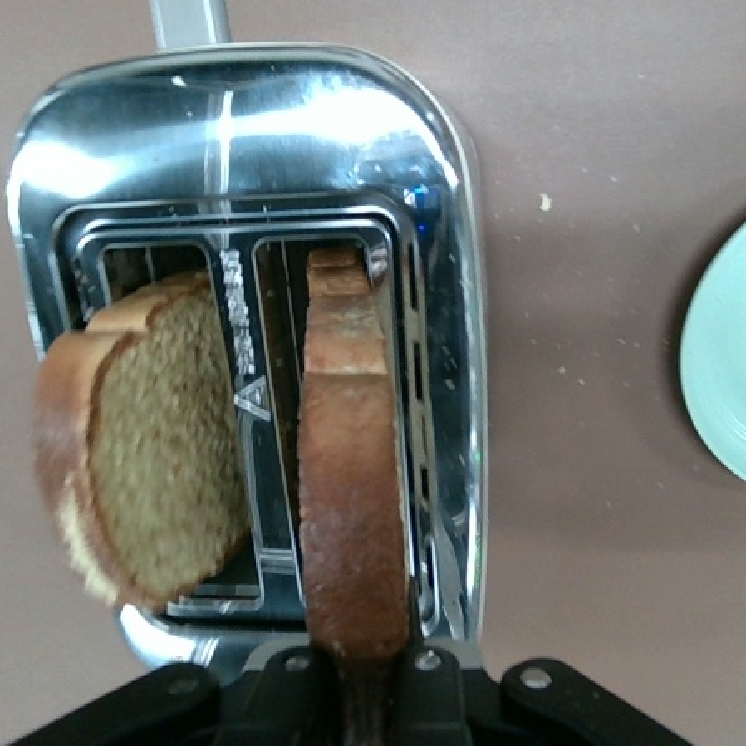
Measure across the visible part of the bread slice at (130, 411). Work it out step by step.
True size ≈ 10.3 cm
Edges: (116, 303), (157, 609)
Size in the image = √((157 - 116)² + (609 - 303)²) = 309 px
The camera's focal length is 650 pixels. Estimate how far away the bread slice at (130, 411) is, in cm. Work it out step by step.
Depth = focal length × true size / size in the image = 650 × 10.3 / 309 = 21.7 cm
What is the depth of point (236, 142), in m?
0.187
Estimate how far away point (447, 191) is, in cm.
19.0
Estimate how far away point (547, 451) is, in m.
0.411
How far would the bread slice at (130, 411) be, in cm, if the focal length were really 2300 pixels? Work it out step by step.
Depth = focal length × true size / size in the image = 2300 × 10.3 / 309 = 76.7 cm
